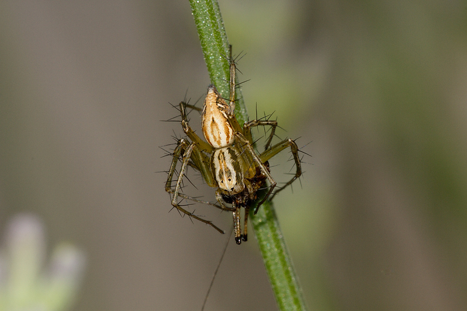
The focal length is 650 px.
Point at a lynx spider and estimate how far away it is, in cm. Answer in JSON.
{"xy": [227, 157], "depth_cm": 4.0}
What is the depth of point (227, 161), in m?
0.040
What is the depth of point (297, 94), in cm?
5.2
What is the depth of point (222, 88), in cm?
3.8
